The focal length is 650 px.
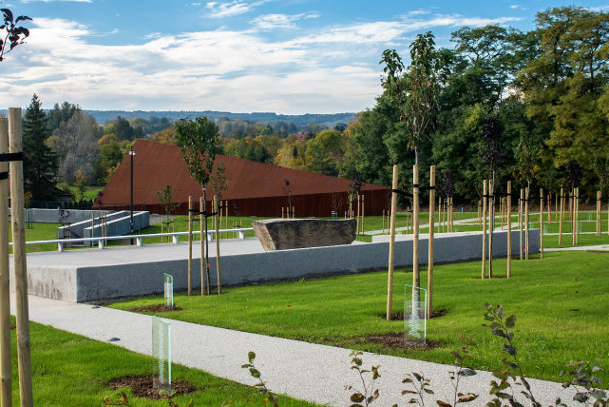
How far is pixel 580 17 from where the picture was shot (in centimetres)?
4668

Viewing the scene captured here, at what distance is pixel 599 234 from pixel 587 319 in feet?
61.0

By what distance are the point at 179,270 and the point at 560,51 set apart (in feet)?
138

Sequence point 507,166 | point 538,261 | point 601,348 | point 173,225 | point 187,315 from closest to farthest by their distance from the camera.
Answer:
point 601,348, point 187,315, point 538,261, point 173,225, point 507,166

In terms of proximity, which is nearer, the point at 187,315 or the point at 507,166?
the point at 187,315

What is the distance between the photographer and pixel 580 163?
46061mm

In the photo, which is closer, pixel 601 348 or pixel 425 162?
pixel 601 348

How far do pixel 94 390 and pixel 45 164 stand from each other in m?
52.7

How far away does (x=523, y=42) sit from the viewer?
51.5 meters

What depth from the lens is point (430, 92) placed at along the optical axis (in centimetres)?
1080

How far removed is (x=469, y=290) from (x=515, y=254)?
28.6 ft

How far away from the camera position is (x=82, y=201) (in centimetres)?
5296

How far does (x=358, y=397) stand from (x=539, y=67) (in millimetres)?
49220

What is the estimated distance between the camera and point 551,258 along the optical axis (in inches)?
692

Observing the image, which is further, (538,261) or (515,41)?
(515,41)

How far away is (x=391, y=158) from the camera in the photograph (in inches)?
1935

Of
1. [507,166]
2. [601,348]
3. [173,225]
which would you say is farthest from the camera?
[507,166]

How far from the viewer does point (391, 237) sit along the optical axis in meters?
8.71

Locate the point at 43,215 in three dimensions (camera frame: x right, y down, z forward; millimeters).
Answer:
(-18941, 863, 46299)

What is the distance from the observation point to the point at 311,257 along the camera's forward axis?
15662mm

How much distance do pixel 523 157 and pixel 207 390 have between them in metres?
28.2

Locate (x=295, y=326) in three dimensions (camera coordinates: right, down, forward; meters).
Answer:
(-0.12, 1.67, 8.84)

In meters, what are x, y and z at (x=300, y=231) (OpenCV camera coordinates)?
(-0.12, 0.76, 17.72)
